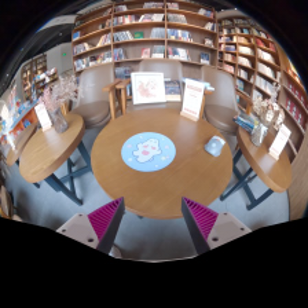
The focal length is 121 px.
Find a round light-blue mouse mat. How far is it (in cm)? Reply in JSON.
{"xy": [147, 150], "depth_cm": 44.8}
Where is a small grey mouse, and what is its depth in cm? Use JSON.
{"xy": [215, 144], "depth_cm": 42.5}
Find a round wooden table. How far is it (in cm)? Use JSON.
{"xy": [172, 186], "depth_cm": 34.9}
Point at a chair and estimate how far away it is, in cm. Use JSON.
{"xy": [165, 69], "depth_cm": 95.6}
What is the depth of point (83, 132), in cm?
57.1
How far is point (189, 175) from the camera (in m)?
0.376
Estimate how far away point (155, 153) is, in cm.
44.1
